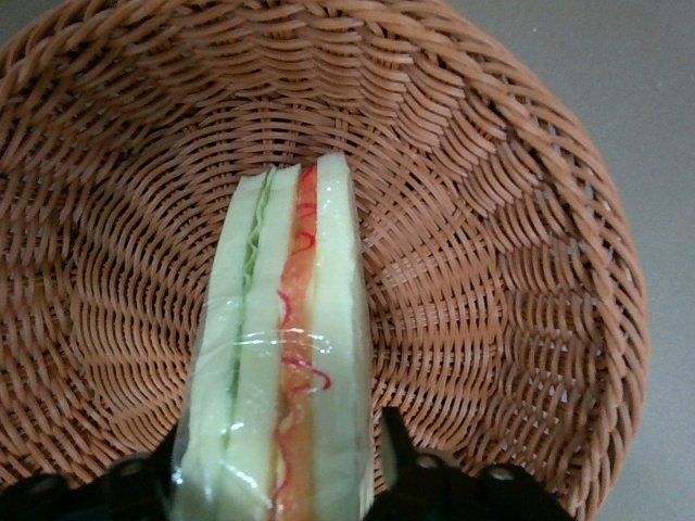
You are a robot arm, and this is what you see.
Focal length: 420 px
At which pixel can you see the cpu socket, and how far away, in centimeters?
cpu socket not visible
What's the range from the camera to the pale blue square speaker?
not in the image
